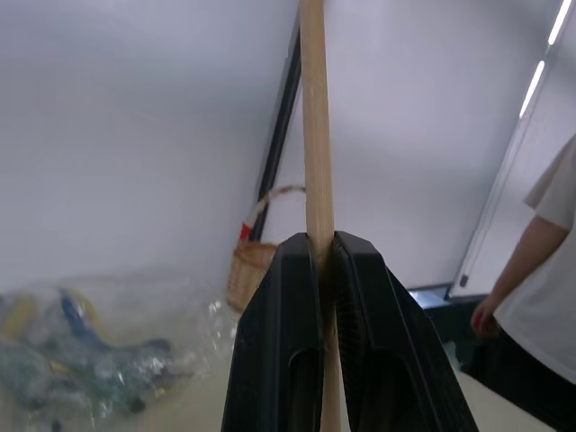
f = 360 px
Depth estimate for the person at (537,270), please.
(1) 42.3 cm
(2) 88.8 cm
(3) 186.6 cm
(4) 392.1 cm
2

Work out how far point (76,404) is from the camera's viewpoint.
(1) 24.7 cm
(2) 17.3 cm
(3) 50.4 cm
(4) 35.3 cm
4

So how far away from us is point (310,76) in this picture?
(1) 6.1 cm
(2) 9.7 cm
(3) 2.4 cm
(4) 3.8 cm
2

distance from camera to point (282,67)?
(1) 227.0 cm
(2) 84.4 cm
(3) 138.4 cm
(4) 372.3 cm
2

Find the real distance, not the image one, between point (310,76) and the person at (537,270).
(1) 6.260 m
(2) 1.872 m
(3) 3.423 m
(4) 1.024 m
4

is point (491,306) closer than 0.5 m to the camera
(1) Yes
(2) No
2

